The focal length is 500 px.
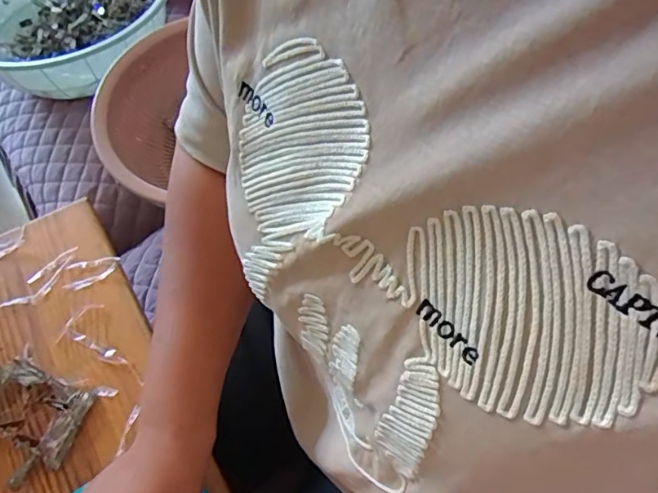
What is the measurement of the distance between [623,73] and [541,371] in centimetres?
9.6

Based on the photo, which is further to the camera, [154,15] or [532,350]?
[154,15]

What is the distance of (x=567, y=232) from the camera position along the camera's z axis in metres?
0.156

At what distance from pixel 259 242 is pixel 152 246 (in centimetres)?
45.9

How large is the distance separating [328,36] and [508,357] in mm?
141

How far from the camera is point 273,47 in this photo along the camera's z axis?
0.735 feet

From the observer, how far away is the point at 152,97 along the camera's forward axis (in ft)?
2.324

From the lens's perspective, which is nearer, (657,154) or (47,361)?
(657,154)

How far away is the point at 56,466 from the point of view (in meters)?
0.410

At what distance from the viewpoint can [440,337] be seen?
0.197 meters

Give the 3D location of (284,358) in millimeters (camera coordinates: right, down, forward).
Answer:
(-38, 96, 435)

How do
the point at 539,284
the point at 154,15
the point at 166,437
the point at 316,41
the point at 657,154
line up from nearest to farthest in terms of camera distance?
1. the point at 657,154
2. the point at 539,284
3. the point at 316,41
4. the point at 166,437
5. the point at 154,15

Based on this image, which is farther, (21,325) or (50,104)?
(50,104)

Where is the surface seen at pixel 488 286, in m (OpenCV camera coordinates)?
(0.056, 0.014, 0.178)

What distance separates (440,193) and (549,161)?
1.52 inches

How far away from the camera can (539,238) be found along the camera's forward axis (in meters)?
0.163

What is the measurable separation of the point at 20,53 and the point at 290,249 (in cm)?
74.9

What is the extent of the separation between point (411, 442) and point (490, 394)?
0.157ft

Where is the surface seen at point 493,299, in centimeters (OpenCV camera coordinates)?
(5.8, 1.8, 17.8)

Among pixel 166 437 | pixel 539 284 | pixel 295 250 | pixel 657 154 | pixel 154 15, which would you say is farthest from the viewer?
pixel 154 15

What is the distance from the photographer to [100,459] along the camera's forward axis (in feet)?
1.374

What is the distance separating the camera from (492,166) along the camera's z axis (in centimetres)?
16.3

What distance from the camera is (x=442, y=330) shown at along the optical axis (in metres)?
0.196
